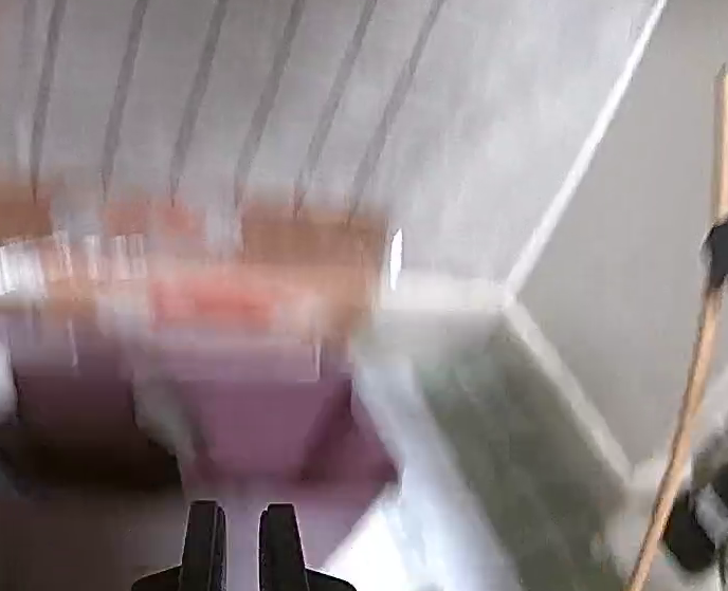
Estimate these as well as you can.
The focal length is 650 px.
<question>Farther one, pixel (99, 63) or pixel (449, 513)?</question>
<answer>pixel (449, 513)</answer>
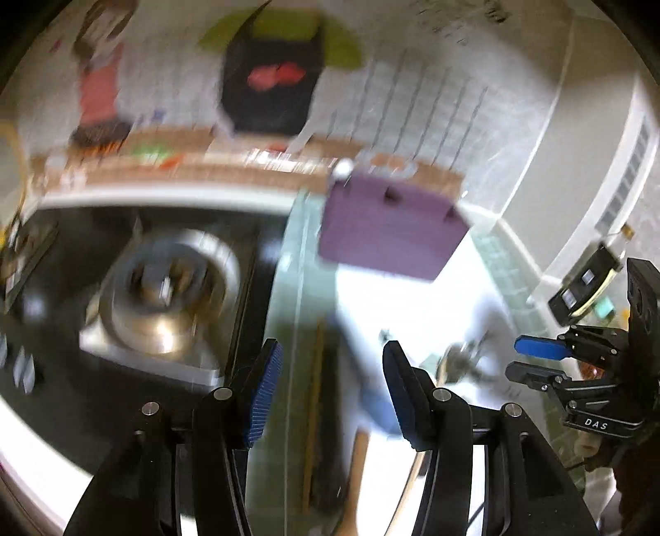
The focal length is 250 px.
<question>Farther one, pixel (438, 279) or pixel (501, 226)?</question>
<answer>pixel (501, 226)</answer>
